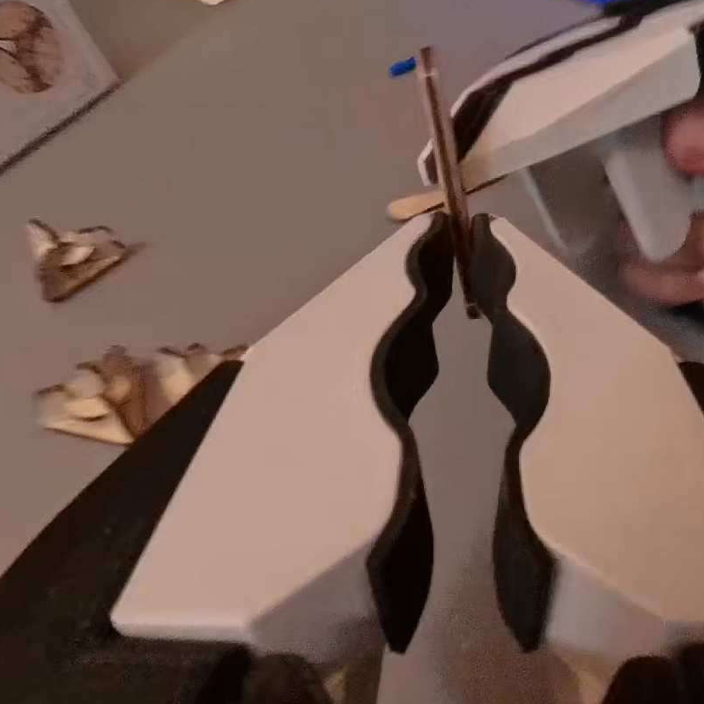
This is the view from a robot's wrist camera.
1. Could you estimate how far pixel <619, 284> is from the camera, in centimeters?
About 27.3 centimeters from the camera.
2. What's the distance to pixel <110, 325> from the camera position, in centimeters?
26.3 centimeters or so.
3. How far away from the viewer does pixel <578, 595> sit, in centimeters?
Approximately 6.8 centimeters.
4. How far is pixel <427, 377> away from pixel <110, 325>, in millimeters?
Looks like 179 millimeters.
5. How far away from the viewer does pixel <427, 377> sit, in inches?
Somewhere near 4.4 inches.
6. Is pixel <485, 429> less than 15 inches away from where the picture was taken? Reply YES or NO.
YES
